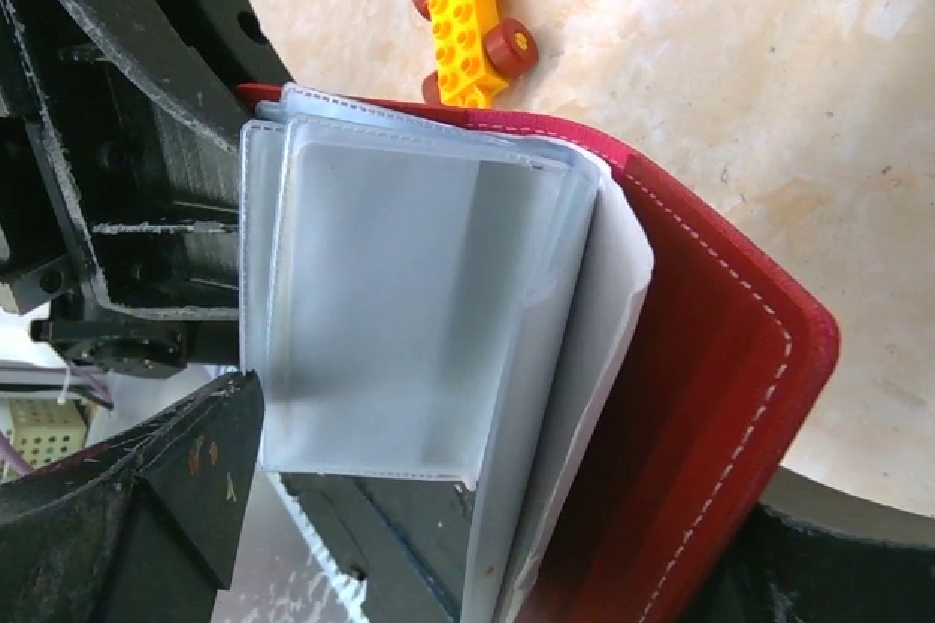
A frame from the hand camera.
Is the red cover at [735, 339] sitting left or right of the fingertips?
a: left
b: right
b
